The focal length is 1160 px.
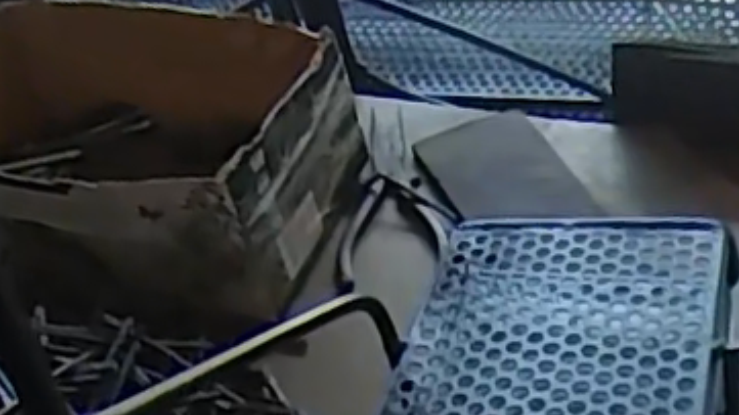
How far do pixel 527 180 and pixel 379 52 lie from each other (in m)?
0.288

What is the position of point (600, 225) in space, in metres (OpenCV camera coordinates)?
(0.120, 0.009, 0.598)

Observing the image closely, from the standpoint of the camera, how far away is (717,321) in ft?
1.762

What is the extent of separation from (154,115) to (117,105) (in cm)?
3.3

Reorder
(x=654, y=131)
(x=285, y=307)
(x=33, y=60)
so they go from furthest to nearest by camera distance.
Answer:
(x=33, y=60)
(x=654, y=131)
(x=285, y=307)

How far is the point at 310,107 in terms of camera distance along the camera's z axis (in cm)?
70.0

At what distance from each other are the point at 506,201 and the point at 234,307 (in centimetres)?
19.4

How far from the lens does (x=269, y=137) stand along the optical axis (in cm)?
66.8

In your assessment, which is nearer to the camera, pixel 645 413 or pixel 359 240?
pixel 645 413

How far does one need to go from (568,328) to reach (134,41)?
0.436 meters

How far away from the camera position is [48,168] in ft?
2.689

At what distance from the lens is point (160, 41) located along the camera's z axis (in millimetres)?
830

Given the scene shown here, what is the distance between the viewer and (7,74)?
85.2 centimetres

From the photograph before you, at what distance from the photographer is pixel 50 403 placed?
0.986 ft

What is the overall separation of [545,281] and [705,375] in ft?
0.324

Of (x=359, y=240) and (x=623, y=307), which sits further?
(x=359, y=240)

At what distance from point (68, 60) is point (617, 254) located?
474 millimetres

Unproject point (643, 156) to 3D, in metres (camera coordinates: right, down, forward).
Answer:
(0.186, -0.035, 0.783)

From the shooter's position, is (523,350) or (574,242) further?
(574,242)

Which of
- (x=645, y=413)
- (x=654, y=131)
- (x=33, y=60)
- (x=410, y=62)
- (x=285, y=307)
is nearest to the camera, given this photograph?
(x=645, y=413)

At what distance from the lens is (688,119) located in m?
0.773

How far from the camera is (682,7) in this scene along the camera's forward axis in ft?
3.175

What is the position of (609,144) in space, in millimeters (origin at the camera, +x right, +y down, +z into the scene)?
(166, -44, 799)
